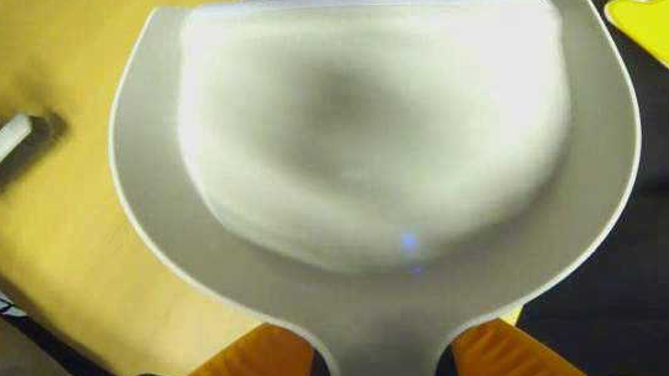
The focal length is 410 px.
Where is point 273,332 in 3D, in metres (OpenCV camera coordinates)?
(-0.021, 0.055, 0.123)

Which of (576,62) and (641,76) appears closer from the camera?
(576,62)

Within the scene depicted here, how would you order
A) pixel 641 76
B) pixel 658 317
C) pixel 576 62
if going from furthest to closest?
1. pixel 658 317
2. pixel 641 76
3. pixel 576 62

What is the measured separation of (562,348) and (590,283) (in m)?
0.180

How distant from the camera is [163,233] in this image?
13.3 cm

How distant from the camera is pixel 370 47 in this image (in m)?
0.156

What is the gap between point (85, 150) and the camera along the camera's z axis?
46.7cm

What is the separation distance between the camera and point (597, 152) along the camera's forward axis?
0.128m

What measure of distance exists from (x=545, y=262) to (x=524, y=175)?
0.048 m

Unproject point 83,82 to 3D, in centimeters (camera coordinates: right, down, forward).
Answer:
(-38.0, -15.6, 48.4)

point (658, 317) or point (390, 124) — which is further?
point (658, 317)

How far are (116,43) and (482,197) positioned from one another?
1.909ft

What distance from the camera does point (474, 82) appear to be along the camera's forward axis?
15.4cm

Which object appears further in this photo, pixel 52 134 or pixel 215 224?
pixel 52 134

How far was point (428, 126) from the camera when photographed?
0.159m

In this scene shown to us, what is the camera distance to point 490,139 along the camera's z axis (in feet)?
0.507

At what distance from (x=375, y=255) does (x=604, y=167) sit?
3.84 inches

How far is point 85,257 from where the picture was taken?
0.437 m

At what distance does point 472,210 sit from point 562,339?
2.610ft

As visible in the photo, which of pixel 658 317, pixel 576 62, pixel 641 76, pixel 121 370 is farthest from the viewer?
pixel 658 317

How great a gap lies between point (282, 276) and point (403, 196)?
61 mm

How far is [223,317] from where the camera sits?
0.449m

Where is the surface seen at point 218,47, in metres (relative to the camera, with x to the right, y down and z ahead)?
(-0.055, -0.070, 0.164)
